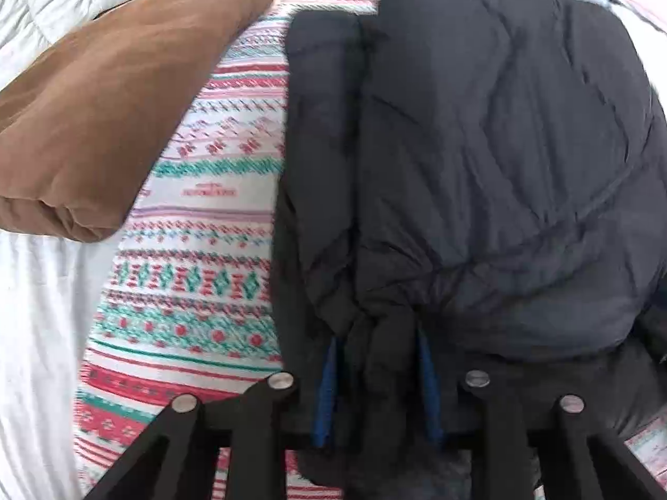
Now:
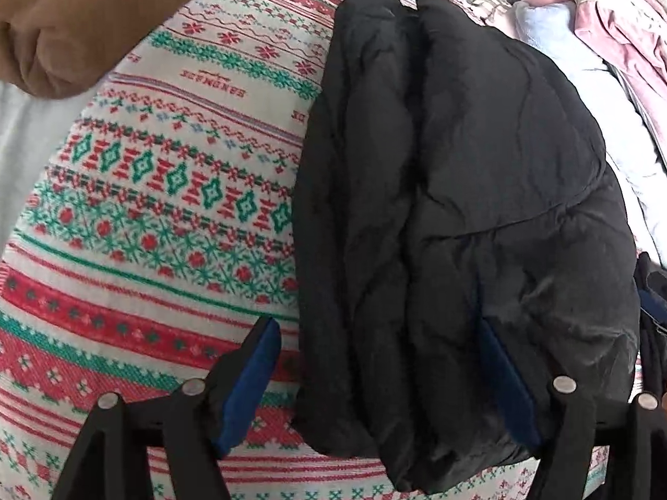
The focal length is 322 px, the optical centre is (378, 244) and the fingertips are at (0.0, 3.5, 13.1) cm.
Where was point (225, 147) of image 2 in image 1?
[225, 243]
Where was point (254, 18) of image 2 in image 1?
[234, 119]
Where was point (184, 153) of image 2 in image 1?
[193, 258]
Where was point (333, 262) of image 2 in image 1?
[310, 319]
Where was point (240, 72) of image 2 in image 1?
[229, 174]
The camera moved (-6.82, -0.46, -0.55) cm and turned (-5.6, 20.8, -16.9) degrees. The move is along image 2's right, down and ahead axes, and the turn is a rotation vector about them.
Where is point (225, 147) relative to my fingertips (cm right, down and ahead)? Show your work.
In image 1: (225, 243)
Lens distortion: significant, but it mostly cancels in the depth
Without the rotation = (225, 243) rotated by (5.6, -20.8, 16.9) degrees = (56, 127)
Shift in x = 56 − 225 = -169 px
Pixels from centre = 56 − 378 = -322 px
Depth = (focal length × move right − pixels from centre × move ahead) ÷ shift = (322 × (-6.82) − (-322) × (-0.55)) ÷ (-169) = (-2196.04 − 177.1) ÷ (-169) = -2373.14 ÷ (-169) = 14.0 cm
Right of the camera ≈ -7.4 cm
Down from the camera ≈ -4.8 cm
From the fingertips = (right, down, depth) − fingertips = (-7.4, -4.8, 14.0) − (0.0, 3.5, 13.1) = (-7.4, -8.3, 0.9) cm
Would closing now pinch that exact spot? no
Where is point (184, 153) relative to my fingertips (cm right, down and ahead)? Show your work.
In image 1: (193, 258)
Lens distortion: significant, but it mostly cancels in the depth
Without the rotation = (193, 258) rotated by (5.6, -20.8, 16.9) degrees = (-5, 129)
Shift in x = -5 − 184 = -189 px
Pixels from centre = -5 − 378 = -383 px
Depth = (focal length × move right − pixels from centre × move ahead) ÷ shift = (322 × (-6.82) − (-383) × (-0.55)) ÷ (-189) = (-2196.04 − 210.65) ÷ (-189) = -2406.69 ÷ (-189) = 12.7 cm
Right of the camera ≈ -9.1 cm
Down from the camera ≈ -4.3 cm
From the fingertips = (right, down, depth) − fingertips = (-9.1, -4.3, 12.7) − (0.0, 3.5, 13.1) = (-9.1, -7.8, -0.4) cm
Would closing now pinch that exact spot? no
